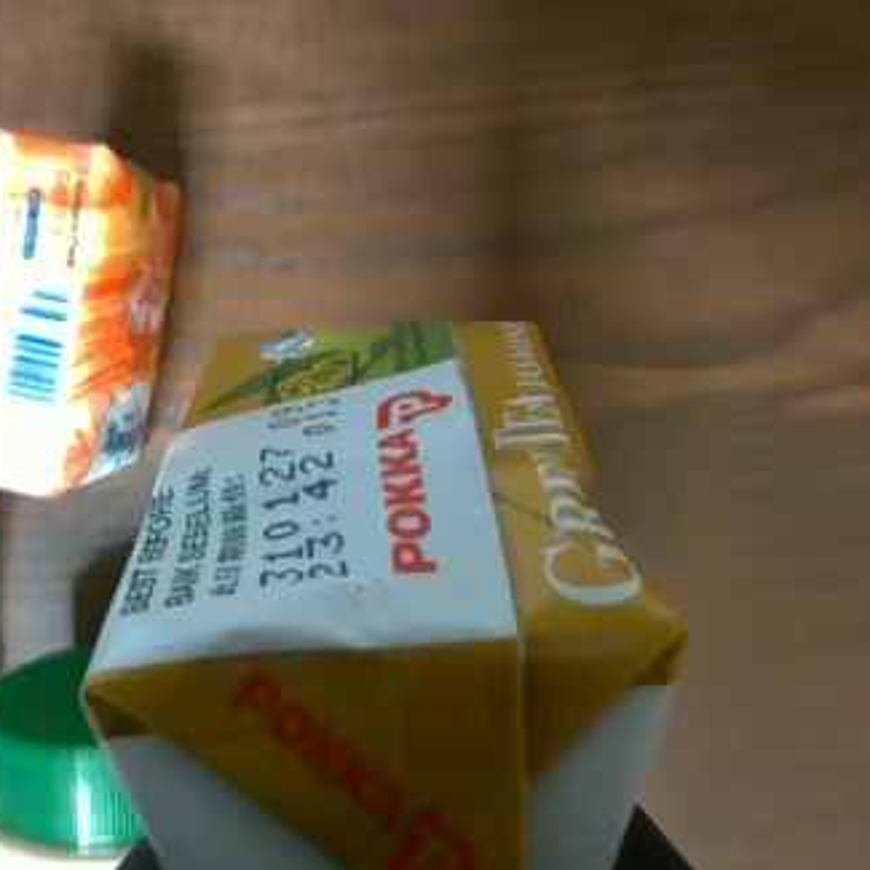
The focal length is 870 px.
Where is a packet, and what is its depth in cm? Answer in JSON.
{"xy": [384, 665], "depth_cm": 5.4}
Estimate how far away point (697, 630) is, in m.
0.239
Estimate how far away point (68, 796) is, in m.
0.184
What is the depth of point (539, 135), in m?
0.218
